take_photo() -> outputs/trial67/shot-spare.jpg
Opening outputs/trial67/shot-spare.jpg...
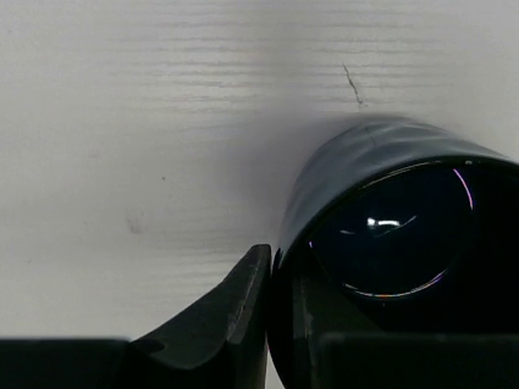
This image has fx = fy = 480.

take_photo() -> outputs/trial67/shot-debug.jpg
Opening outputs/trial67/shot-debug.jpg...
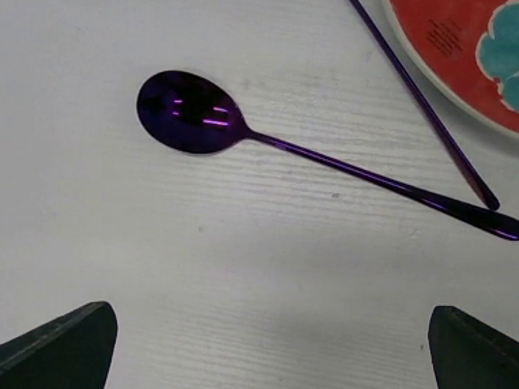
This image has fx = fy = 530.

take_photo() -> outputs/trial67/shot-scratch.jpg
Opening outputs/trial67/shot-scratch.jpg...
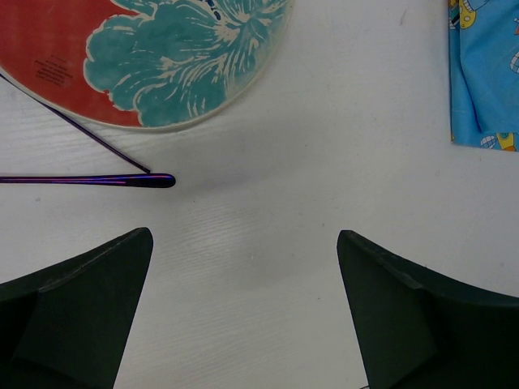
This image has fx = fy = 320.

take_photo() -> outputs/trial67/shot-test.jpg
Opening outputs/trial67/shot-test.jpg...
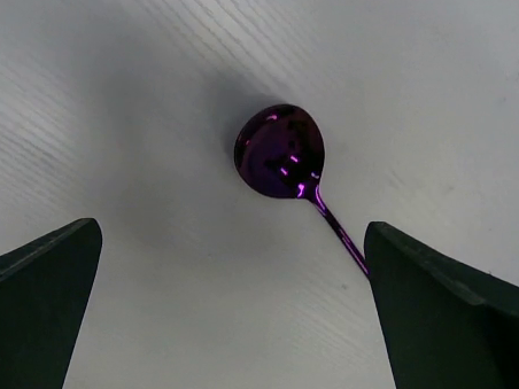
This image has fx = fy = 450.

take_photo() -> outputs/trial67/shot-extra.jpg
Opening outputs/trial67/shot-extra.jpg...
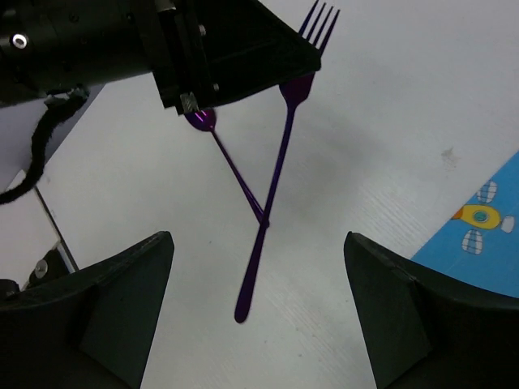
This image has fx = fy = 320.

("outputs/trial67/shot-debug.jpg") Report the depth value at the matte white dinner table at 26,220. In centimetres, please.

30.4

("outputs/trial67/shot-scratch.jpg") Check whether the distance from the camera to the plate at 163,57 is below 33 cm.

yes

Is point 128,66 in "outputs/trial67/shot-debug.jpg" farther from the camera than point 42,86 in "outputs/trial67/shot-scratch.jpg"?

yes

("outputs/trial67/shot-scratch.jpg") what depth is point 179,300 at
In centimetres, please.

27.0

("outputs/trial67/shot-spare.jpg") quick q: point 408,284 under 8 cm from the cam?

no

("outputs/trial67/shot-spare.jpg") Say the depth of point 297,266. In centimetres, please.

11.6

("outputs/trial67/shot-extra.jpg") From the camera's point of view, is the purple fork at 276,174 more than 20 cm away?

yes

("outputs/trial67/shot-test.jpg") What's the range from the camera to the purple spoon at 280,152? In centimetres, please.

17.9

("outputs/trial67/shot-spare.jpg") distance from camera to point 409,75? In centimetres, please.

18.4

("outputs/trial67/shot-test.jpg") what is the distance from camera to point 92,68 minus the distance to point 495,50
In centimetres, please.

-3.6

